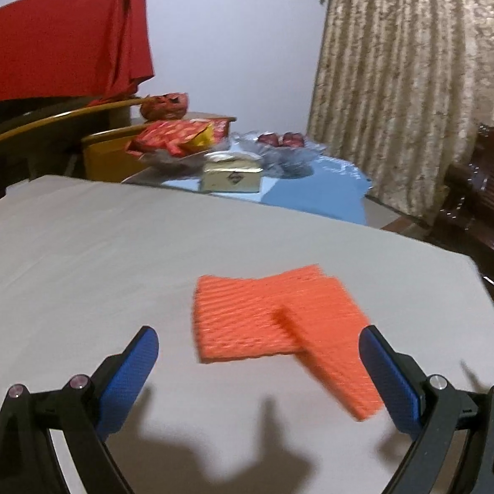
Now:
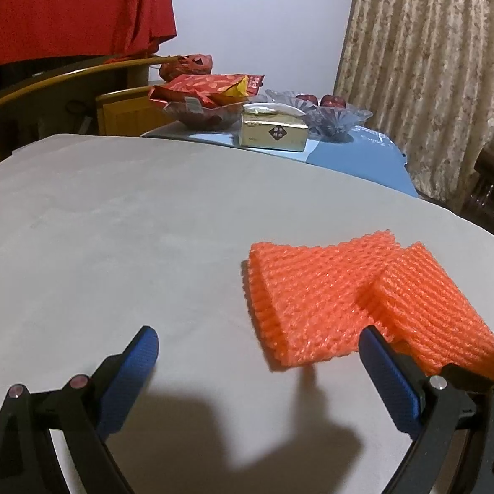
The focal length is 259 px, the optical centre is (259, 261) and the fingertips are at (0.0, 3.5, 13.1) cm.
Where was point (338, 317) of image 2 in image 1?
[251, 331]
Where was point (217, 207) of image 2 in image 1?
[177, 249]
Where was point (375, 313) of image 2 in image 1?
[285, 328]
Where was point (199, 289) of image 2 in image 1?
[158, 313]
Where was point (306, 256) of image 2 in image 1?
[238, 285]
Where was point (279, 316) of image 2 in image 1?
[207, 330]
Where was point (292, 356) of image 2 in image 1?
[212, 356]
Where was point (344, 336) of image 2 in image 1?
[255, 345]
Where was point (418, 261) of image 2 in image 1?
[326, 290]
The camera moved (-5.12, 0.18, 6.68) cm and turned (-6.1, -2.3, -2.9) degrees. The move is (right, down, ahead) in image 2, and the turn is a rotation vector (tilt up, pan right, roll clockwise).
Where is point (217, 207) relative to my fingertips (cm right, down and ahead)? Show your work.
Same point in image 1: (177, 249)
Lens distortion: too large to triangulate
Estimated depth ≈ 27.4 cm
Right of the camera = (x - centre x) · depth / focal length = (217 - 259) · 27.4 / 259 = -4.4 cm
Down from the camera = (y - centre y) · depth / focal length = (207 - 261) · 27.4 / 259 = -5.7 cm
From the fingertips = (right, down, depth) - fingertips = (-4.4, -5.7, 27.4) - (0.0, 3.5, 13.1) = (-4.4, -9.2, 14.3) cm
If I closed now, would that point be between the fingertips? no
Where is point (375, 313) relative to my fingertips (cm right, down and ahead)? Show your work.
Same point in image 1: (285, 328)
Lens distortion: too large to triangulate
Estimated depth ≈ 16.2 cm
Right of the camera ≈ 7.9 cm
Down from the camera ≈ 3.6 cm
From the fingertips = (right, down, depth) - fingertips = (7.9, 3.6, 16.2) - (0.0, 3.5, 13.1) = (7.9, 0.1, 3.1) cm
If I closed now, would that point be between the fingertips? no
